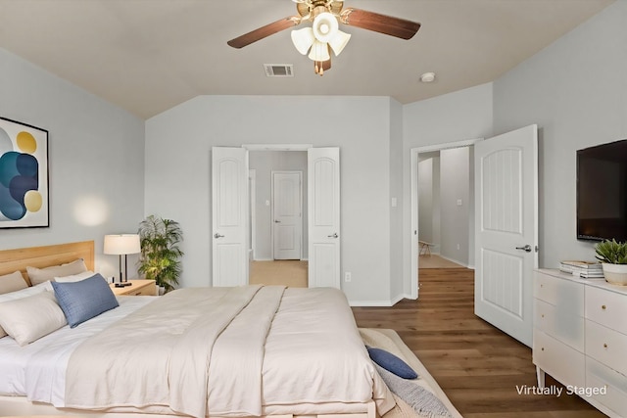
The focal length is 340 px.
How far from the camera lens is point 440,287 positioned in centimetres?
548

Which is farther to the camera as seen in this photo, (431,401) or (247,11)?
(247,11)

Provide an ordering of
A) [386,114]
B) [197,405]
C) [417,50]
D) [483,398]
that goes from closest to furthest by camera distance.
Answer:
[197,405] < [483,398] < [417,50] < [386,114]

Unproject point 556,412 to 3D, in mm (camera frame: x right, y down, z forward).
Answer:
(1571, 1315, 2197)

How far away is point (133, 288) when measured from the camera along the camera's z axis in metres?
3.36

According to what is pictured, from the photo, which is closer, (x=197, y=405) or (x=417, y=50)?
(x=197, y=405)

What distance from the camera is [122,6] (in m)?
2.44

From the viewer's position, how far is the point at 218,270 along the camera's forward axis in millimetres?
4465

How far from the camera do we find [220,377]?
1666mm

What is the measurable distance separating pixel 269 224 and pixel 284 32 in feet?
18.3

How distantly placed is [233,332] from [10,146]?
2265 mm

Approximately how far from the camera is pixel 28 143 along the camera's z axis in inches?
107

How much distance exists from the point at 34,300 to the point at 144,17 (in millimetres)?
2143

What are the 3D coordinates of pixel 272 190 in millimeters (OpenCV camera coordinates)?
(-973, -445, 8148)

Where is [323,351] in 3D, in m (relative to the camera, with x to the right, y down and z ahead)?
(0.05, 0.73, 1.74)

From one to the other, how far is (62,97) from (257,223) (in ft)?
17.5

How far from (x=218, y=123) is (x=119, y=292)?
95.8 inches

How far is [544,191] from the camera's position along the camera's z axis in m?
3.20

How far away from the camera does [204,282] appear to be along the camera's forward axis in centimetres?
460

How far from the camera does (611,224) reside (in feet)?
7.64

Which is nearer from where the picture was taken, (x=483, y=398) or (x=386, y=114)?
(x=483, y=398)

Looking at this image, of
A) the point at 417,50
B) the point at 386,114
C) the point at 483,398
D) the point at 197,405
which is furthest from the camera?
the point at 386,114

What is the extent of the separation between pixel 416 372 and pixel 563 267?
1.30 metres
